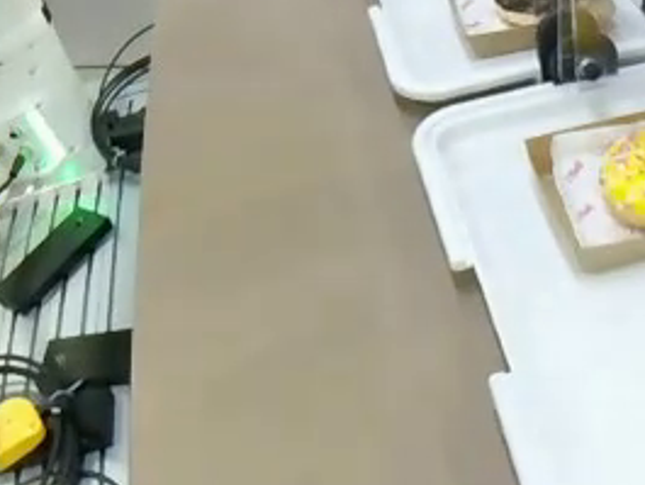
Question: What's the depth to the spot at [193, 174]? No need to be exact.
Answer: 79 cm

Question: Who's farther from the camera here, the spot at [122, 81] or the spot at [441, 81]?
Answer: the spot at [122, 81]

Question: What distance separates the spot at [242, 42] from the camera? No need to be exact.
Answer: 94 cm

